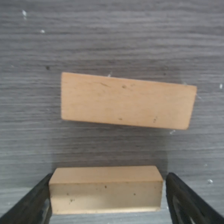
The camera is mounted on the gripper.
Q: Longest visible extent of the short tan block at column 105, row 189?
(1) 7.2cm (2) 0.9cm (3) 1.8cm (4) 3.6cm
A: (1) 7.2cm
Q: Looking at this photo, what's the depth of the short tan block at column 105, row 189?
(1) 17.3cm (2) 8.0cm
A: (2) 8.0cm
